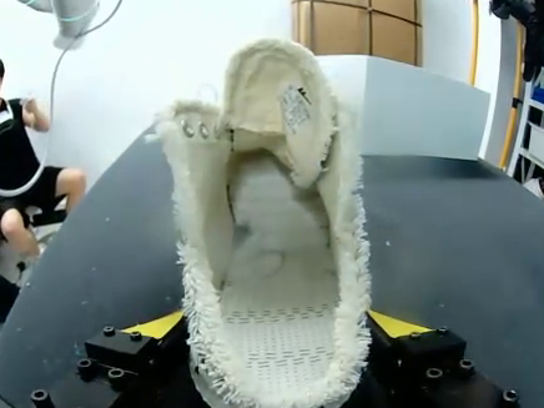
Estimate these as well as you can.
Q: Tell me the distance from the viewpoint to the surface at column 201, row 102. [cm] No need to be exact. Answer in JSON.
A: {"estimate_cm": 15}
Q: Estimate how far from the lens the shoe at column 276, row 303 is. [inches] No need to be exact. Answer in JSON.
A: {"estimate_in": 5}
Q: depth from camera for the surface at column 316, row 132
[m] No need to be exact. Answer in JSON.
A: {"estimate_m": 0.14}
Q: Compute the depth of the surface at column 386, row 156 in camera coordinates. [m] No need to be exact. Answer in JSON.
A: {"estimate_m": 0.36}
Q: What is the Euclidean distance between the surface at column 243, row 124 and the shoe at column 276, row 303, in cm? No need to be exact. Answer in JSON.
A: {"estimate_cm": 12}
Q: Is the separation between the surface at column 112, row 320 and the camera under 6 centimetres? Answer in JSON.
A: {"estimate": false}
